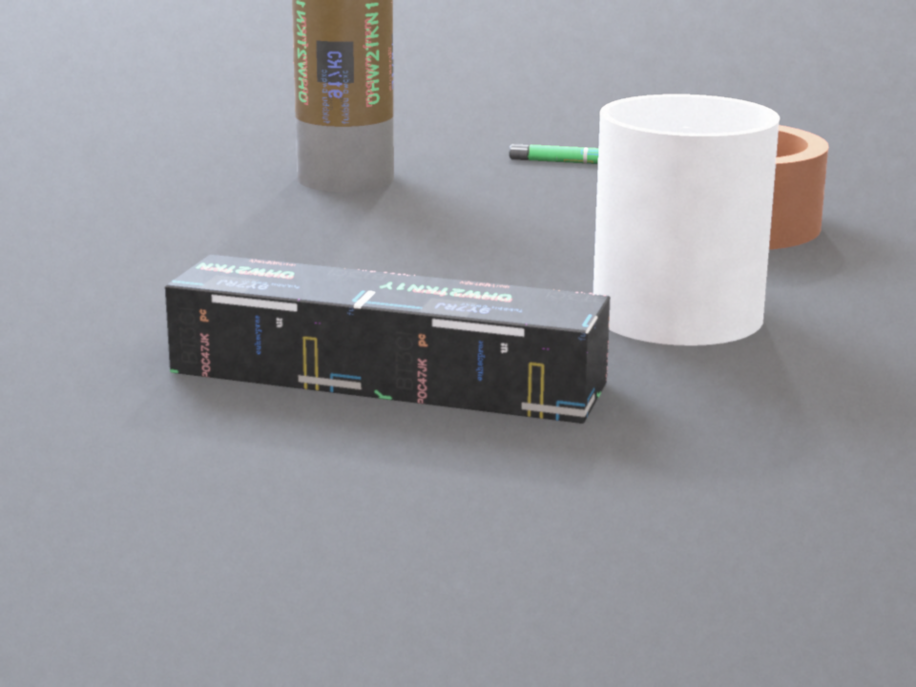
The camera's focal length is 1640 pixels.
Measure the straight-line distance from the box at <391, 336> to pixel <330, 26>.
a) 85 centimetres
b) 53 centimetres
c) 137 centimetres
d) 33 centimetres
d) 33 centimetres
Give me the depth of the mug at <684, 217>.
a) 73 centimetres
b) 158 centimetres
a) 73 centimetres
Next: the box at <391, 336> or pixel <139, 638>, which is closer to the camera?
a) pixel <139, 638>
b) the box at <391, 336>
a) pixel <139, 638>
